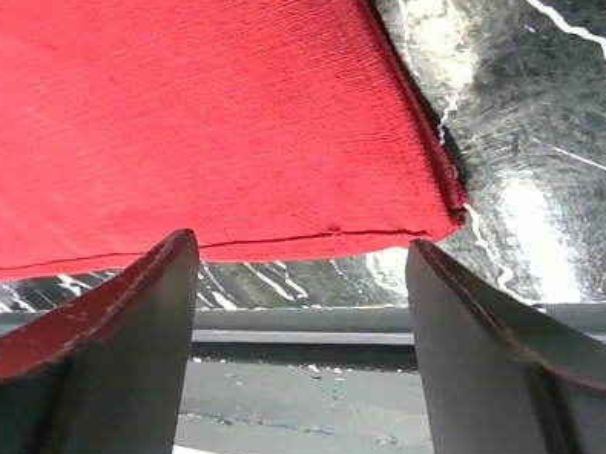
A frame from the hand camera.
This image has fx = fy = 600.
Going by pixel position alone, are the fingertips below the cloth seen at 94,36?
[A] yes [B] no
A
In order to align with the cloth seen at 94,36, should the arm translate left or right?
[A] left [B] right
A
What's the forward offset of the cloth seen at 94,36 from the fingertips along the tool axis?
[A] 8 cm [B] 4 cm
A
